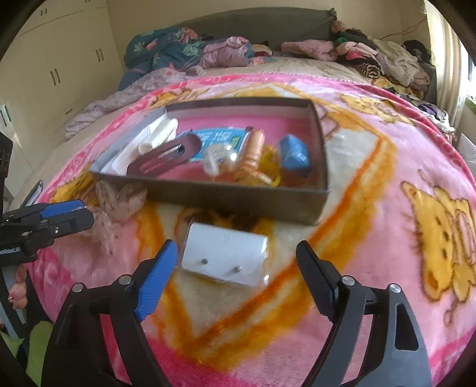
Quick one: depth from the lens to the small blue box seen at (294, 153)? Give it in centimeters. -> 16.0
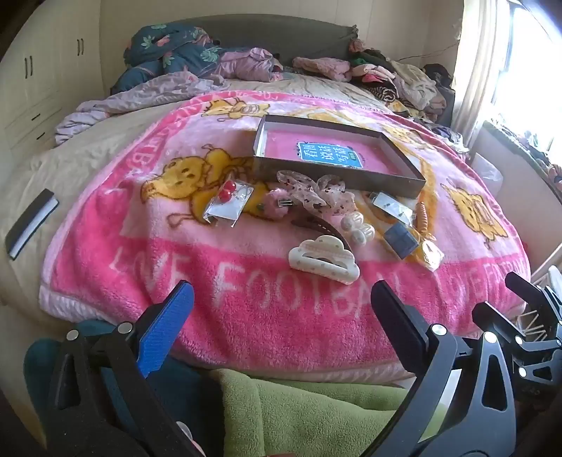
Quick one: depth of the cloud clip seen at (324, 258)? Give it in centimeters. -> 22.0
